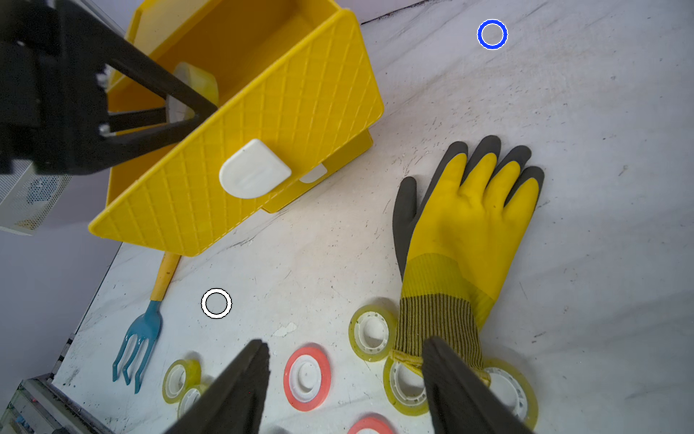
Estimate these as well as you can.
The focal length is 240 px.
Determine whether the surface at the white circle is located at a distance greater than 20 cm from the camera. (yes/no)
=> yes
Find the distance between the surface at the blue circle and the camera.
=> 34.5 cm
